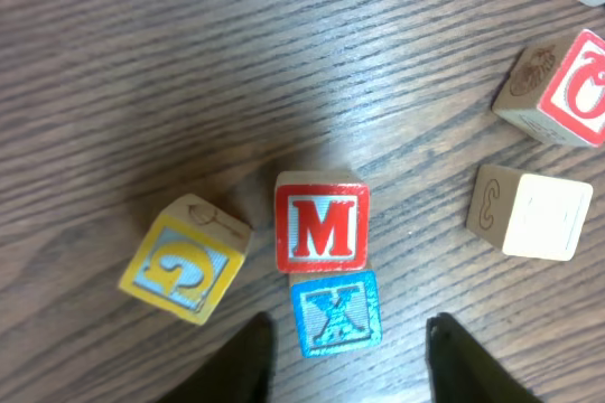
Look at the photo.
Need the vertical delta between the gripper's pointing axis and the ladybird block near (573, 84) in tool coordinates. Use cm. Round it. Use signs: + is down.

-5

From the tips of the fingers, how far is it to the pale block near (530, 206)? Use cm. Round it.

8

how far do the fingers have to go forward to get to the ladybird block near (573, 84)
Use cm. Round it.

5

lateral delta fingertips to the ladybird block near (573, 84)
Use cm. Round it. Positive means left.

-8

